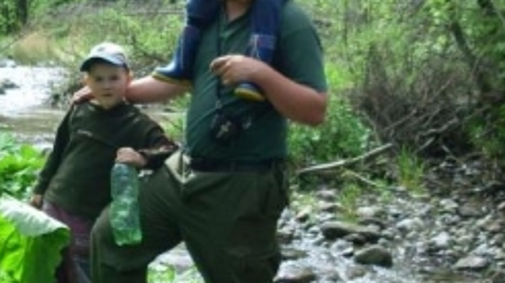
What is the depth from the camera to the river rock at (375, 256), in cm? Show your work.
Opposite edges: (354, 255), (393, 259)
Actual size parallel to the image plane ≈ 29.6 cm
Size in pixels = sqrt((393 - 354)^2 + (259 - 255)^2) = 39 px
Focal length ≈ 860 px
Distance = focal length * actual size / size in pixels = 860 * 29.6 / 39 = 652.7 cm
